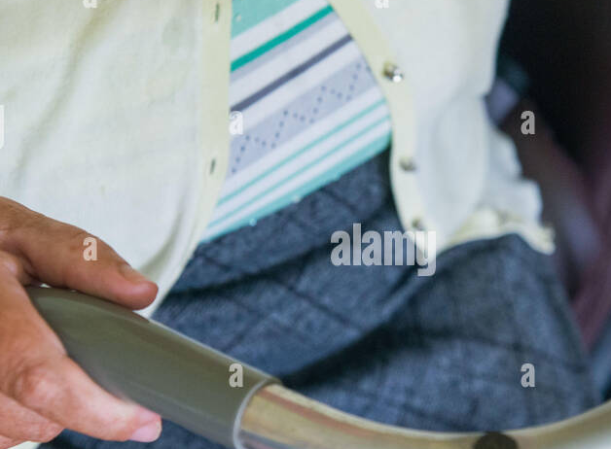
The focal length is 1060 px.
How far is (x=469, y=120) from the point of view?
0.84m

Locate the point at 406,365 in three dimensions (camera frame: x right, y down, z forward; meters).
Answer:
(0.07, 0.10, 0.74)

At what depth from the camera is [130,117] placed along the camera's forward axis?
62 cm

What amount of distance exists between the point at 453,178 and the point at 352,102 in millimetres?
162

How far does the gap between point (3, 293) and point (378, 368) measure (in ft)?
1.22

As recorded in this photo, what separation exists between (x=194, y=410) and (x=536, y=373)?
1.43 feet

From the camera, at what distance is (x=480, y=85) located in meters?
0.81

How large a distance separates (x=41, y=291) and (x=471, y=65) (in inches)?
16.9

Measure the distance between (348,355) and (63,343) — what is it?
1.22 feet

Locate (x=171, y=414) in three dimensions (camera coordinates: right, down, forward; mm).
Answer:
(-50, 71, 394)

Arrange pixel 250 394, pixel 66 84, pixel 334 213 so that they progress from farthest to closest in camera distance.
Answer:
pixel 334 213
pixel 66 84
pixel 250 394

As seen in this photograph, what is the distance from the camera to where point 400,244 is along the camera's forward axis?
2.54 feet

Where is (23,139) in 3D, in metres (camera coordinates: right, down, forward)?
(-0.15, -0.05, 0.60)

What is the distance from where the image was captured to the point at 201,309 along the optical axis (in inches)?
27.8

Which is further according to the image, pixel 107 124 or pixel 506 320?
pixel 506 320

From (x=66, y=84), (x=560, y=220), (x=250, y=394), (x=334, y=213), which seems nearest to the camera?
(x=250, y=394)

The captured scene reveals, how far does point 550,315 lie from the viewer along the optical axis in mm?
823

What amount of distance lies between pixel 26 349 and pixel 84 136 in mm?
227

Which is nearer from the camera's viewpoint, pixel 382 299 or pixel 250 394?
pixel 250 394

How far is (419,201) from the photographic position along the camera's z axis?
0.77 metres

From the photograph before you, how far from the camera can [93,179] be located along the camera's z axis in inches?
24.4

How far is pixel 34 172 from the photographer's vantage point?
1.98 feet

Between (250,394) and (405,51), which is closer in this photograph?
(250,394)
